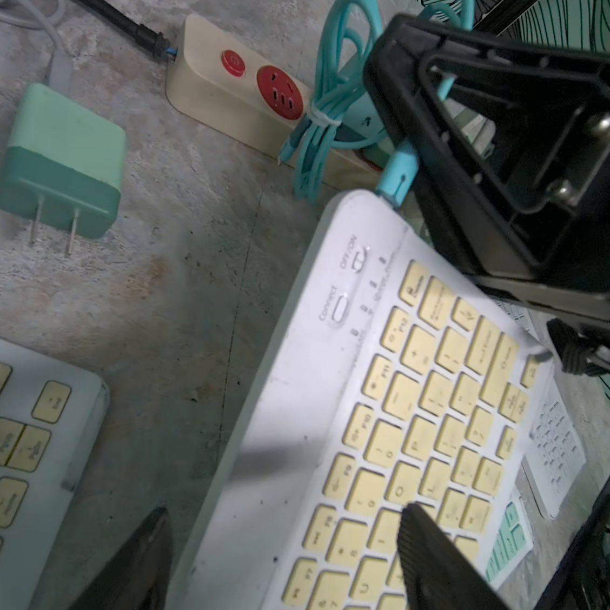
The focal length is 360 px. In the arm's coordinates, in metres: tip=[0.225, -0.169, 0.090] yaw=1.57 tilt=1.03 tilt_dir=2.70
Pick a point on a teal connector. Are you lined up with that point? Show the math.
Teal connector: at (395, 172)
Going straight down, the gripper lands at: (256, 512)
Offset right in the picture ≈ 0.019 m
Offset up in the picture ≈ 0.092 m
Picture right, in the arm's axes = (cos(yaw), sin(yaw)) = (cos(1.57), sin(1.57)) = (0.001, 1.000)
Picture up, in the arm's axes = (-sin(yaw), cos(yaw)) = (-1.000, 0.001)
Move = offset right × picture right + offset up × picture up = 0.019 × (0.001, 1.000) + 0.092 × (-1.000, 0.001) = (-0.092, 0.019) m
New position = tip + move = (0.225, -0.169) + (-0.092, 0.019) = (0.133, -0.150) m
Length of the move = √((-0.092)² + 0.019²) = 0.094 m
Lined up (within 0.02 m)? 0.094 ≥ 0.02, so no
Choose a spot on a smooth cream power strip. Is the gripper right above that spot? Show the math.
Smooth cream power strip: at (223, 97)
Going straight down, the gripper lands at: (256, 512)
Offset right in the picture ≈ -0.004 m
Offset up in the picture ≈ 0.205 m
Picture right, in the arm's axes = (cos(yaw), sin(yaw)) = (cos(1.57), sin(1.57)) = (0.001, 1.000)
Picture up, in the arm's axes = (-sin(yaw), cos(yaw)) = (-1.000, 0.001)
Move = offset right × picture right + offset up × picture up = -0.004 × (0.001, 1.000) + 0.205 × (-1.000, 0.001) = (-0.205, -0.004) m
New position = tip + move = (0.225, -0.169) + (-0.205, -0.004) = (0.020, -0.173) m
Length of the move = √((-0.205)² + (-0.004)²) = 0.205 m
Lined up (within 0.02 m)? 0.205 ≥ 0.02, so no
